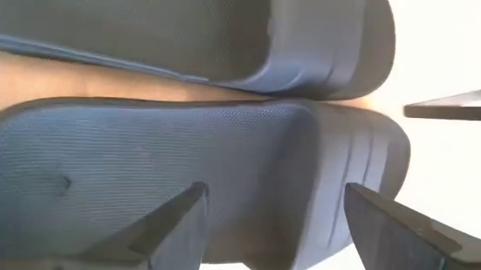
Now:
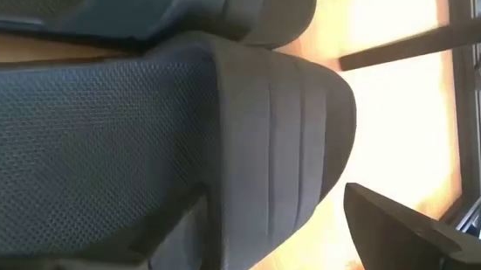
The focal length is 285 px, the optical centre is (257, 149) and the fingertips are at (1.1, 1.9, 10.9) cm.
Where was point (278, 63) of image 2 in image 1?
[356, 122]
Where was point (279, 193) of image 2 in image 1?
[340, 216]
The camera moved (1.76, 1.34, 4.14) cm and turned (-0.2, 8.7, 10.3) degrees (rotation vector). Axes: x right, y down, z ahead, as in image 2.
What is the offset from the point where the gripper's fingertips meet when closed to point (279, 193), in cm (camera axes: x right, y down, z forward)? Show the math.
Same point in image 1: (340, 216)
Lens distortion: small
With the camera's turn undone = (340, 216) rotated by (0.2, -8.7, -10.3) degrees = (305, 201)
Shift in x = 305 − 279 = 26 px
Pixels from centre = 305 − 257 = 48 px
Depth = (focal length × move right − pixels from centre × move ahead) / shift = (285 × 1.76 − 48 × 4.14) / 26 = (501.6 − 198.72) / 26 = 302.88 / 26 = 11.6 cm
Right of the camera = (x − centre x) × depth / focal length = (279 − 257) × 11.6 / 285 = 0.9 cm
Down from the camera = (y − centre y) × depth / focal length = (193 − 149) × 11.6 / 285 = 1.8 cm
From the fingertips = (right, down, depth) − fingertips = (0.9, 1.8, 11.6) − (1.1, 1.9, 10.9) = (-0.2, -0.1, 0.7) cm
Between the fingers? maybe
